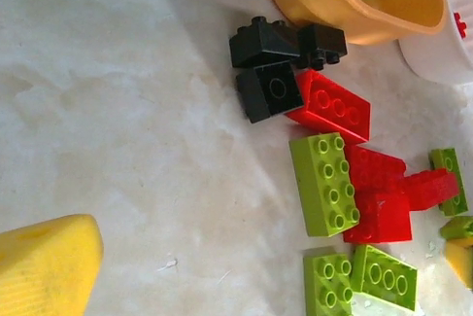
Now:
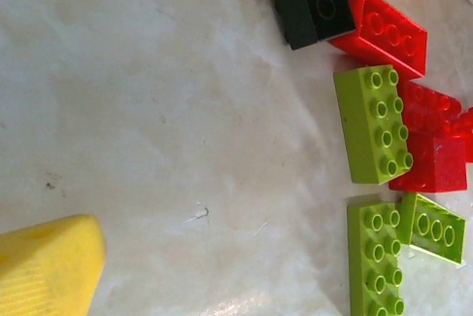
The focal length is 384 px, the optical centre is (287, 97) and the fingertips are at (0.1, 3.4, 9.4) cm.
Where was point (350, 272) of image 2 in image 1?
out of view
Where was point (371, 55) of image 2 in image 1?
[320, 125]
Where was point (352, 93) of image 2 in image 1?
[304, 158]
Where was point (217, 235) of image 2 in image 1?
[184, 283]
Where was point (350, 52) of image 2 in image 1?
[303, 122]
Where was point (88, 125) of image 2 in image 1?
[81, 190]
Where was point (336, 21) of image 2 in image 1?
[285, 100]
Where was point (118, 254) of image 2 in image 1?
[98, 298]
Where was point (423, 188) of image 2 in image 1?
[370, 239]
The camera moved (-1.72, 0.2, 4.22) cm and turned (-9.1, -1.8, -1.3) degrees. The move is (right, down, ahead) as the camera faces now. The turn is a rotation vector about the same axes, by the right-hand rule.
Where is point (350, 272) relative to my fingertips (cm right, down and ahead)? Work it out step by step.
Match in image 1: out of view, so can't triangulate
Depth: about 20.7 cm
Right of the camera = (x - centre x) * depth / focal length = (350 - 287) * 20.7 / 384 = 3.4 cm
Down from the camera = (y - centre y) * depth / focal length = (272 - 97) * 20.7 / 384 = 9.4 cm
From the fingertips = (right, down, depth) - fingertips = (3.4, 9.4, 20.7) - (0.1, 3.4, 9.4) = (3.3, 6.0, 11.3) cm
Would closing now pinch that exact spot? no
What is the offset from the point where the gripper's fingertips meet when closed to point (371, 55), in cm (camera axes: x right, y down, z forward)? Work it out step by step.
Match in image 1: (320, 125)
Lens distortion: small
With the camera's turn undone = (320, 125) rotated by (9.1, 1.8, 1.3) degrees = (332, 65)
Disparity in x = 332 - 371 = -39 px
Pixels from centre = 332 - 287 = 45 px
Depth = (focal length * move right - pixels from centre * move ahead) / disparity = (384 * (-1.72) - 45 * 4.22) / (-39) = (-660.48 - 189.9) / (-39) = -850.38 / (-39) = 21.8 cm
Right of the camera = (x - centre x) * depth / focal length = (371 - 287) * 21.8 / 384 = 4.8 cm
Down from the camera = (y - centre y) * depth / focal length = (55 - 97) * 21.8 / 384 = -2.4 cm
From the fingertips = (right, down, depth) - fingertips = (4.8, -2.4, 21.8) - (0.1, 3.4, 9.4) = (4.7, -5.8, 12.4) cm
Would closing now pinch that exact spot? no
